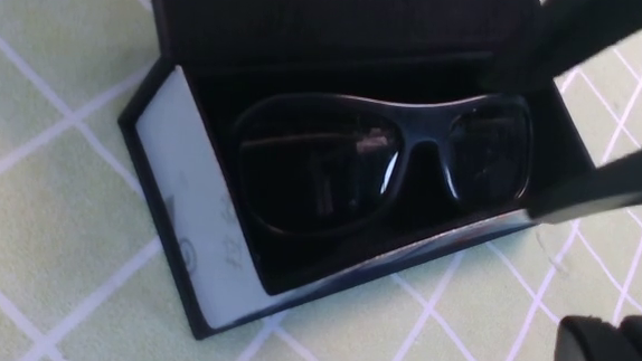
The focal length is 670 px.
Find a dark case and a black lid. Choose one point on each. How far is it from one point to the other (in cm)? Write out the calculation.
Dark case: pixel (403, 25), depth ≈ 20.9 cm
Black lid: pixel (234, 6), depth ≈ 17.5 cm
Difference in the image plane ≈ 4.6 cm
Depth difference = 20.9 - 17.5 = 3.4 cm
Distance = √(difference in the image plane² + depth difference²) = √(4.6² + 3.4²) = 5.7 cm
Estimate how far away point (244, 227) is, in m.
0.161
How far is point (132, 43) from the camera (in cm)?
20.3
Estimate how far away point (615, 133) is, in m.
0.353
